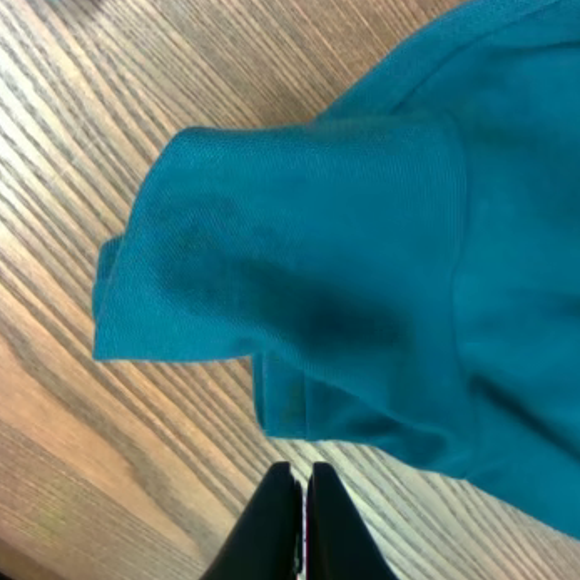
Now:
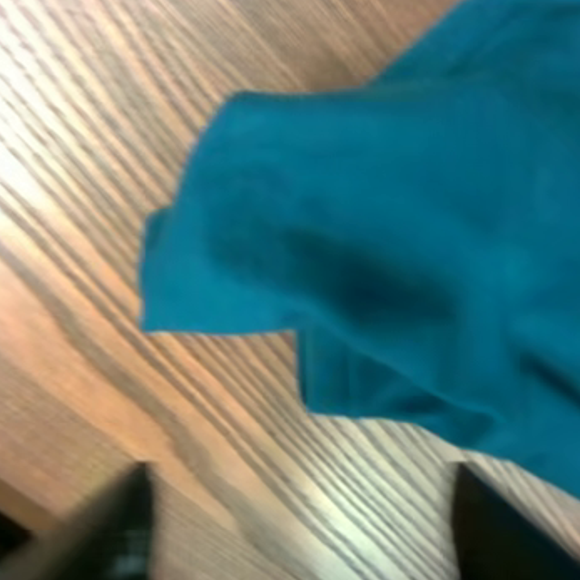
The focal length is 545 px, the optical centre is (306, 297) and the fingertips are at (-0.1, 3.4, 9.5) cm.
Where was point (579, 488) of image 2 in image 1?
[529, 505]
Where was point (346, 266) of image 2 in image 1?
[298, 295]
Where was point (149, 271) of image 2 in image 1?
[102, 300]
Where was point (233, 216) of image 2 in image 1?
[184, 246]
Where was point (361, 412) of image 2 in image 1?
[319, 434]
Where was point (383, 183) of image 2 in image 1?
[335, 212]
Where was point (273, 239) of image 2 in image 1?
[225, 269]
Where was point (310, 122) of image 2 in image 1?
[260, 157]
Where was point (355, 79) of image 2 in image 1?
[306, 112]
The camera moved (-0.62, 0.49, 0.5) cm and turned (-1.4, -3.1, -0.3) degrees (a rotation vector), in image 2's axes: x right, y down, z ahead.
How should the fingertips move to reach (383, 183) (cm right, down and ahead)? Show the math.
Match in image 1: (335, 212)
Lens distortion: small
Corrected for the turn = (335, 212) rotated by (1.4, 3.1, 0.3) degrees = (365, 198)
Parallax in x = 365 − 383 = -18 px
Pixels from centre = 365 − 306 = 59 px
Depth = (focal length × move right − pixels from centre × move ahead) ÷ parallax = (545 × (-0.62) − 59 × 0.5) ÷ (-18) = (-337.9 − 29.5) ÷ (-18) = -367.4 ÷ (-18) = 20.4 cm
Right of the camera = (x − centre x) × depth ÷ focal length = (383 − 306) × 20.4 ÷ 545 = 2.9 cm
Down from the camera = (y − centre y) × depth ÷ focal length = (183 − 297) × 20.4 ÷ 545 = -4.3 cm
Offset = (right, down, depth) − fingertips = (2.9, -4.3, 20.4) − (-0.1, 3.4, 9.5) = (3.0, -7.7, 10.9) cm
If I closed now, would that point be between the fingertips? no
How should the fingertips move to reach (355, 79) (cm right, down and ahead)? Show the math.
Match in image 1: (306, 112)
Lens distortion: small
Corrected for the turn = (306, 112) rotated by (1.4, 3.1, 0.3) degrees = (337, 97)
Parallax in x = 337 − 355 = -18 px
Pixels from centre = 337 − 306 = 31 px
Depth = (focal length × move right − pixels from centre × move ahead) ÷ parallax = (545 × (-0.62) − 31 × 0.5) ÷ (-18) = (-337.9 − 15.5) ÷ (-18) = -353.4 ÷ (-18) = 19.6 cm
Right of the camera = (x − centre x) × depth ÷ focal length = (355 − 306) × 19.6 ÷ 545 = 1.8 cm
Down from the camera = (y − centre y) × depth ÷ focal length = (79 − 297) × 19.6 ÷ 545 = -7.8 cm
Offset = (right, down, depth) − fingertips = (1.8, -7.8, 19.6) − (-0.1, 3.4, 9.5) = (1.9, -11.2, 10.1) cm
If I closed now, would that point be between the fingertips? no
